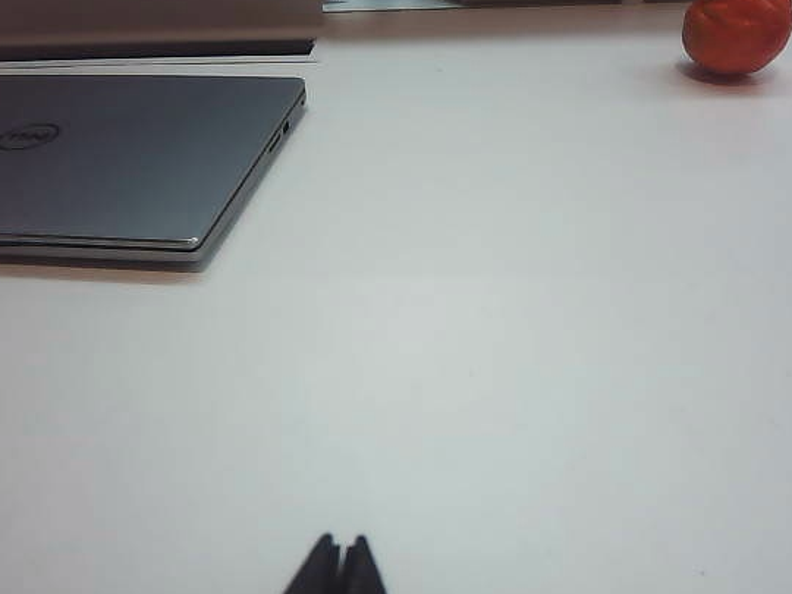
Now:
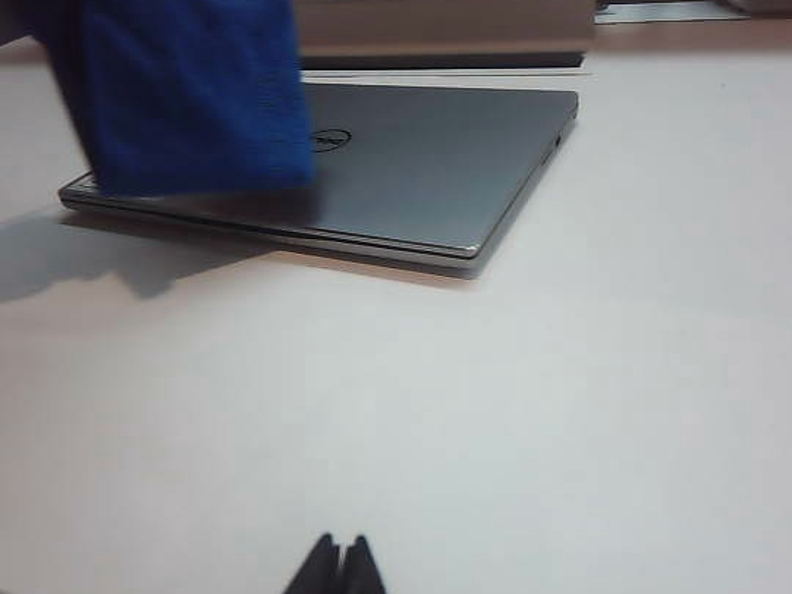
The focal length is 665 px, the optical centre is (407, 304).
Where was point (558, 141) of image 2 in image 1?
[286, 128]
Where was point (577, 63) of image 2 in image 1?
[307, 51]
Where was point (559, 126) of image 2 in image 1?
[286, 113]
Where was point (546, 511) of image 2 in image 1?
[273, 491]
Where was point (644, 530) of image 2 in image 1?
[364, 490]
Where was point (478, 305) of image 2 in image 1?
[207, 298]
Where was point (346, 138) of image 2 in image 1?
[54, 132]
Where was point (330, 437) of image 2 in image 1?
[38, 461]
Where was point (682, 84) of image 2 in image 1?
[403, 69]
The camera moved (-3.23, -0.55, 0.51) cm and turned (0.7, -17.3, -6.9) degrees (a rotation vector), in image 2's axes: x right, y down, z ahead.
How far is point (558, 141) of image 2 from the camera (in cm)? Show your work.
In image 1: (286, 128)
Lens distortion: small
Corrected for the turn = (286, 128) rotated by (-0.7, 17.3, 6.9) degrees = (510, 136)
Shift in x = 510 - 558 = -48 px
Pixels from centre = 510 - 407 = 103 px
Depth = (focal length * move right - pixels from centre * move ahead) / shift = (665 * (-3.23) - 103 * 0.51) / (-48) = (-2147.95 - 52.53) / (-48) = -2200.48 / (-48) = 45.8 cm
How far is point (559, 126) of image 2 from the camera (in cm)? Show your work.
In image 1: (286, 113)
Lens distortion: small
Corrected for the turn = (286, 113) rotated by (-0.7, 17.3, 6.9) degrees = (511, 122)
Shift in x = 511 - 559 = -48 px
Pixels from centre = 511 - 407 = 104 px
Depth = (focal length * move right - pixels from centre * move ahead) / shift = (665 * (-3.23) - 104 * 0.51) / (-48) = (-2147.95 - 53.04) / (-48) = -2200.99 / (-48) = 45.9 cm
